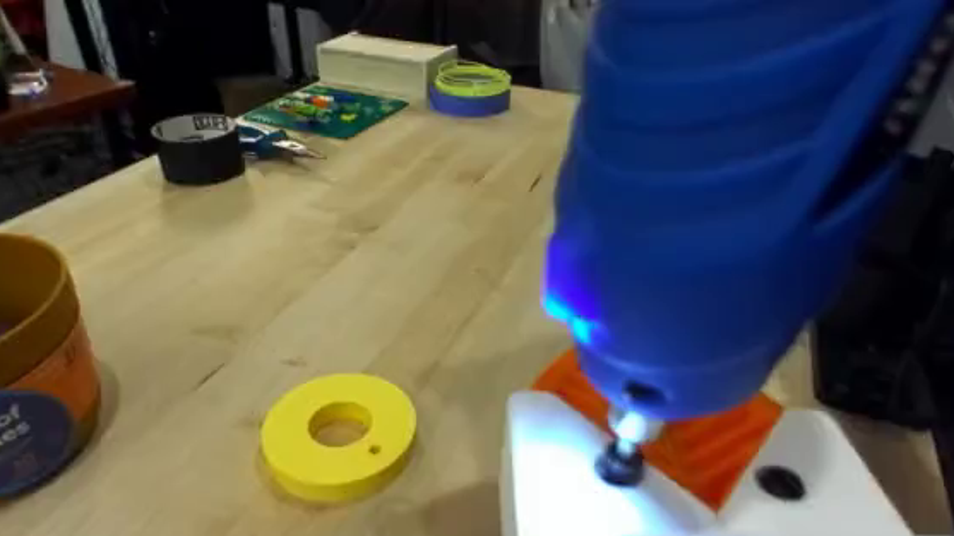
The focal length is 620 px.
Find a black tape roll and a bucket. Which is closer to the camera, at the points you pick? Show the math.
Black tape roll: pixel (202, 144), depth ≈ 64.1 cm
Bucket: pixel (5, 367), depth ≈ 29.5 cm
Compare the depths: 29.5 < 64.1
Closer: bucket
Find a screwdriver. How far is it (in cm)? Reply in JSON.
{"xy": [742, 190], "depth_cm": 10.2}
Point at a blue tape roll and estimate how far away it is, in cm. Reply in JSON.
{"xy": [471, 105], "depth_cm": 86.1}
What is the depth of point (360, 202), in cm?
64.0
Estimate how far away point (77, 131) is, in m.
3.278
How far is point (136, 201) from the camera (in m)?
0.628
